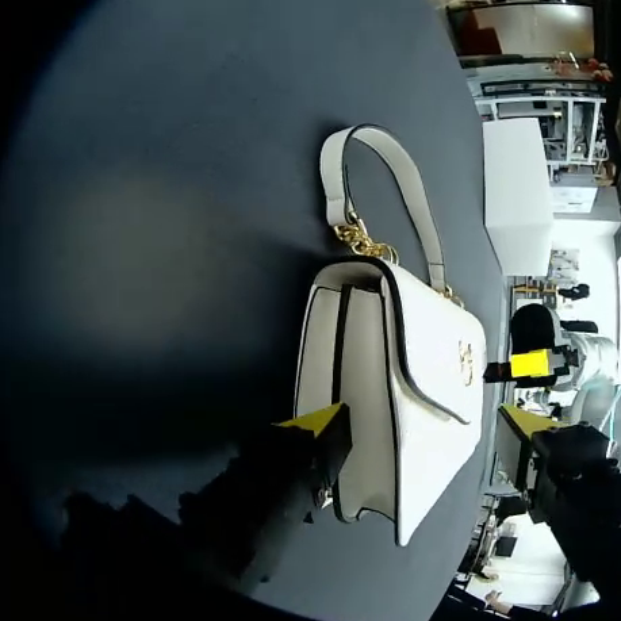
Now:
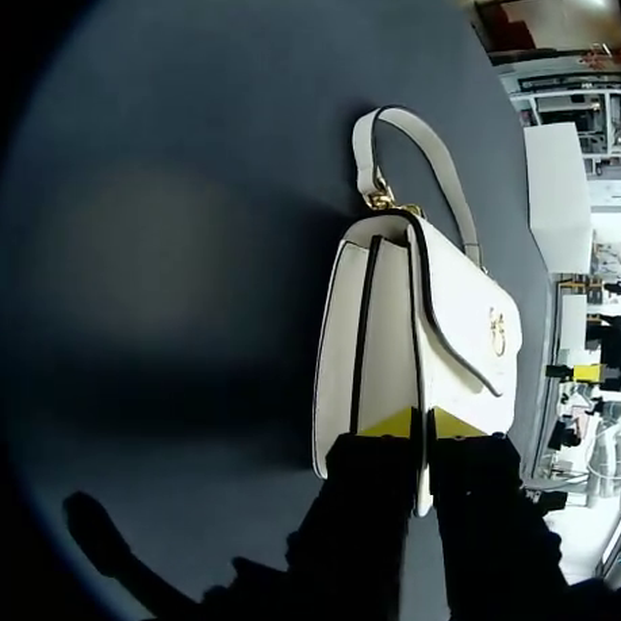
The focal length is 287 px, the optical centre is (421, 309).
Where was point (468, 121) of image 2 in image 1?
[420, 99]
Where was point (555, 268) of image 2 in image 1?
[510, 271]
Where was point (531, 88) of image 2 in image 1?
[493, 93]
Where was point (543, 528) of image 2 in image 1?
on the gripper
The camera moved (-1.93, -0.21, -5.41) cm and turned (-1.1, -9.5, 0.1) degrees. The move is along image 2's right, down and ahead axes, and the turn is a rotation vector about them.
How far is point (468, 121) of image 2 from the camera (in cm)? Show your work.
Match in image 1: (420, 99)
Lens distortion: too large to triangulate
Depth ≈ 31.3 cm
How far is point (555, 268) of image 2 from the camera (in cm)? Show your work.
Match in image 1: (510, 271)
Lens distortion: too large to triangulate
Depth ≈ 78.8 cm
